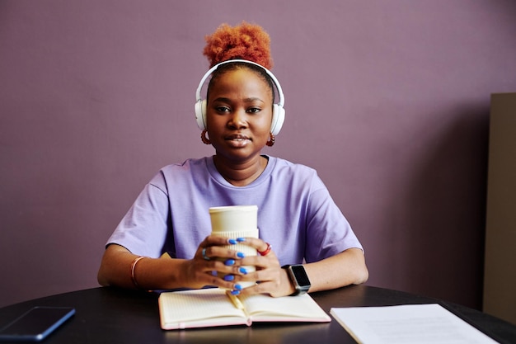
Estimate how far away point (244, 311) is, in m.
0.86
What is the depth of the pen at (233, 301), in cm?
91.4
